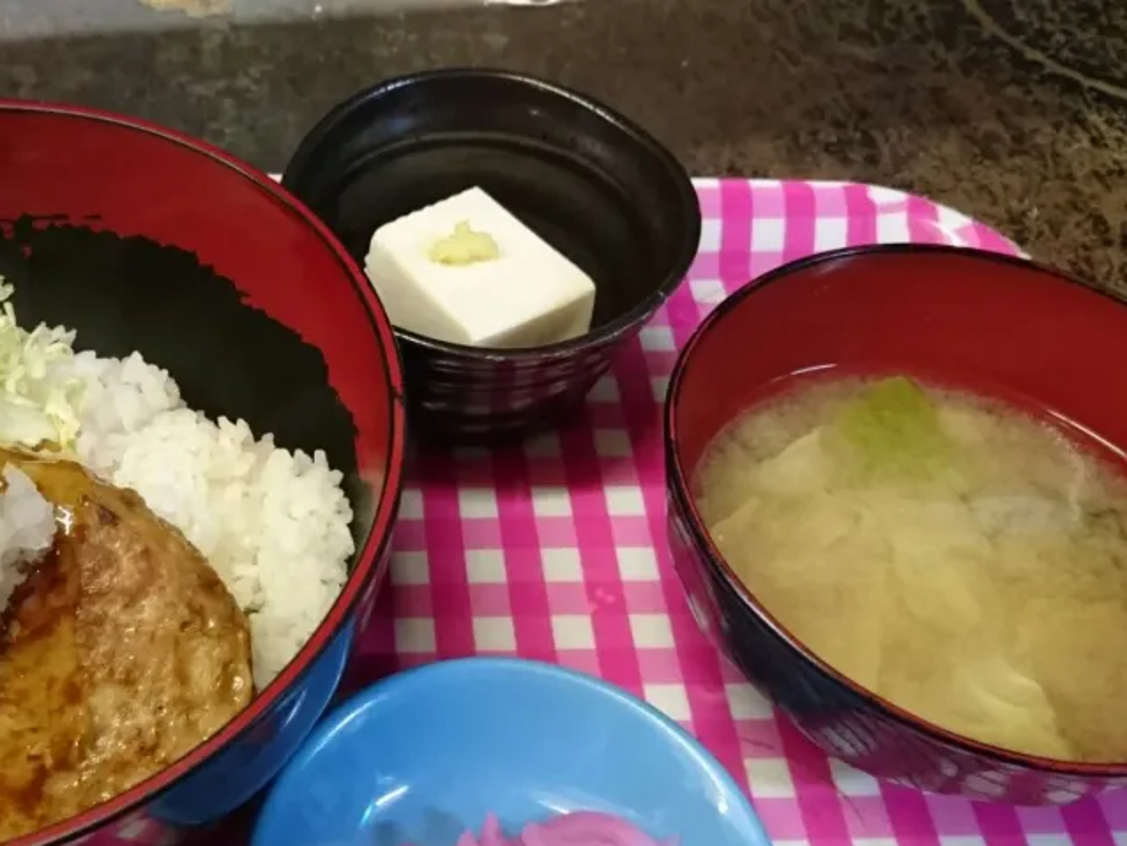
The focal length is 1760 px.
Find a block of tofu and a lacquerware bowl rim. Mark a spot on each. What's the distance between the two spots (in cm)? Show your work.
Block of tofu: at (477, 276), depth ~ 40.1 cm
Lacquerware bowl rim: at (624, 142), depth ~ 42.5 cm
Offset across the image ~ 5.1 cm
Depth offset = 42.5 - 40.1 = 2.4 cm
Total distance = sqrt(offset across the image**2 + depth offset**2) = sqrt(5.1**2 + 2.4**2) = 5.6 cm
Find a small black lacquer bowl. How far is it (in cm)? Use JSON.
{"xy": [539, 186], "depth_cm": 44.0}
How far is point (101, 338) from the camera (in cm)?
40.9
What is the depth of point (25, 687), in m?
0.325
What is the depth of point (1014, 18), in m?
0.578
